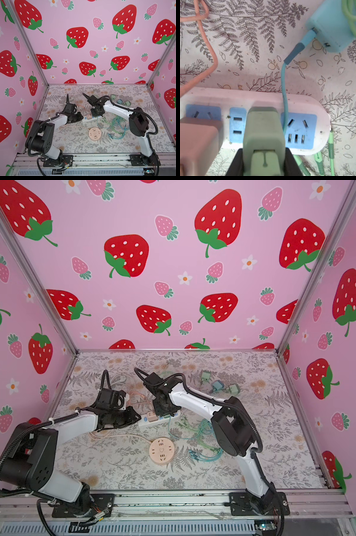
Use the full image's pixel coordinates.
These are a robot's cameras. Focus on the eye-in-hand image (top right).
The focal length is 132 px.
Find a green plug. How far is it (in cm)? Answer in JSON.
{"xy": [262, 129], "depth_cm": 8.2}
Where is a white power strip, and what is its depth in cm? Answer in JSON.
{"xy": [221, 95], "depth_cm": 12.6}
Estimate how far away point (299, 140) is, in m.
0.126
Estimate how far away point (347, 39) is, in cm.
11.3
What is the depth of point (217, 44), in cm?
14.2
